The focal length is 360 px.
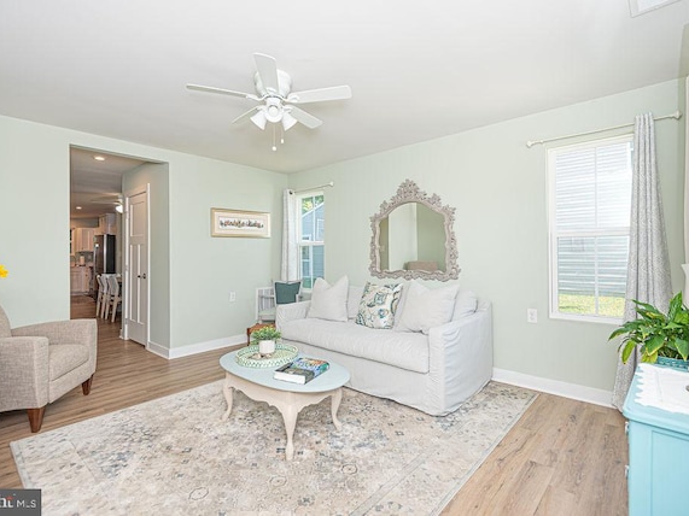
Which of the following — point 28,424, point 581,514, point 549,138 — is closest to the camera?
point 581,514

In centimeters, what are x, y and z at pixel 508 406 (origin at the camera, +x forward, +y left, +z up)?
(278, -127, -116)

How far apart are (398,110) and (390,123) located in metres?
0.29

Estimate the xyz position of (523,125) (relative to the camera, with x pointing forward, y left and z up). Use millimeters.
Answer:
(3178, -1585, 1173)

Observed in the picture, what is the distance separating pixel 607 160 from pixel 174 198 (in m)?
4.31

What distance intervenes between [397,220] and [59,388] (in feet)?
11.0

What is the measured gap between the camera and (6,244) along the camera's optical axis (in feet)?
10.2

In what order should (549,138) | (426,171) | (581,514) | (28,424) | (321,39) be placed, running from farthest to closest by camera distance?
(426,171) > (549,138) > (28,424) > (321,39) > (581,514)

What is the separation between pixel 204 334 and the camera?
14.7ft

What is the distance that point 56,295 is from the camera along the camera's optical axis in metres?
3.39

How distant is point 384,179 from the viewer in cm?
416

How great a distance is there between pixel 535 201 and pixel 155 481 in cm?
337

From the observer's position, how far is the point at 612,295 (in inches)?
111

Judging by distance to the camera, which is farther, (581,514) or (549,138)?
(549,138)

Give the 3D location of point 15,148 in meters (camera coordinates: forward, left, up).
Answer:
(3.17, 2.92, 0.97)

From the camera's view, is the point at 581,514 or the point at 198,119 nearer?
the point at 581,514

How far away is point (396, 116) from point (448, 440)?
254cm

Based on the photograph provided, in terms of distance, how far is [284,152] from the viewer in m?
4.23

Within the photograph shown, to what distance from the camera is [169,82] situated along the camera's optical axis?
2476 millimetres

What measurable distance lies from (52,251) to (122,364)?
1.39 m

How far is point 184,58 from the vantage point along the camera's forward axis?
2176 mm

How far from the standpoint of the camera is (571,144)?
2952 millimetres

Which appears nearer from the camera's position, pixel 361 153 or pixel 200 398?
pixel 200 398
